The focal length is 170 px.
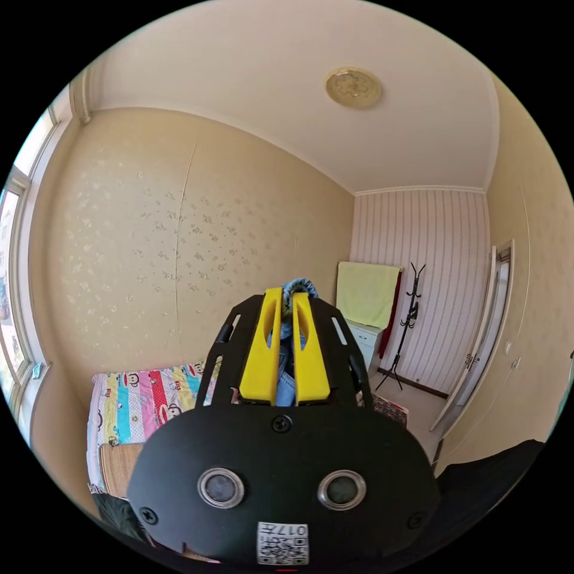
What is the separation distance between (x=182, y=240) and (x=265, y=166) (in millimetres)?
1250

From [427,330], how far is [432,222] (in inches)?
67.60

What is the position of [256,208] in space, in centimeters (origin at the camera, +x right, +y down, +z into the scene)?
(-38.0, -92.2, 168.4)

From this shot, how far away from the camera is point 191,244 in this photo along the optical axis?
134.9cm

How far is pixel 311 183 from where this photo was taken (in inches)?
82.34

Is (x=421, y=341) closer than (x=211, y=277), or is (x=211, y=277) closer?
(x=211, y=277)

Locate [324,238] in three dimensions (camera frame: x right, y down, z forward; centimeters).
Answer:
(51.6, -83.6, 247.4)

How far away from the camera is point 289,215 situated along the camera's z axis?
78.00 inches

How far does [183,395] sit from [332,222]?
296.0cm

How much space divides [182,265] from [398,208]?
3.17m

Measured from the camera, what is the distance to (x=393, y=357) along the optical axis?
8.187 ft

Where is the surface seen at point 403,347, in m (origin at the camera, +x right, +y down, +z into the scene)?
(1.926, 0.926, 2.388)

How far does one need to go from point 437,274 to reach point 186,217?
329.8 centimetres

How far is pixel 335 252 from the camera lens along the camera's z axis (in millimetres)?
2702

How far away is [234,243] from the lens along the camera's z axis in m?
1.62

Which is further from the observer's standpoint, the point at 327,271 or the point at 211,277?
the point at 327,271

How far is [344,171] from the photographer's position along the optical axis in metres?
2.09

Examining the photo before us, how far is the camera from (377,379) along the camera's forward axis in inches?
100.86

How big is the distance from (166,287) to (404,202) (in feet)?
11.37

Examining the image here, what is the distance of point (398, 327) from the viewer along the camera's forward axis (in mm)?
2423

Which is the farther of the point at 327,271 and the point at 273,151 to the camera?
the point at 327,271
